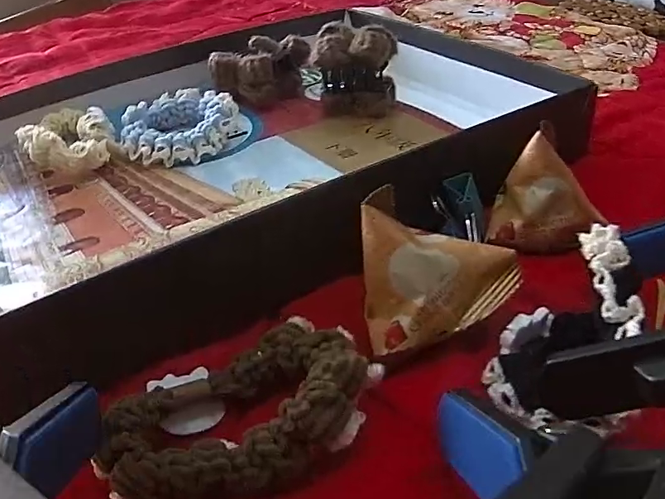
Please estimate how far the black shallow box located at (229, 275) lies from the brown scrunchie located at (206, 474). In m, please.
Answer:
0.07 metres
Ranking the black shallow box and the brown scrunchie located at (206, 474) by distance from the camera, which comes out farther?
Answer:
The black shallow box
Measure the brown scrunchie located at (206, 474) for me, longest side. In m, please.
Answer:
0.07 metres
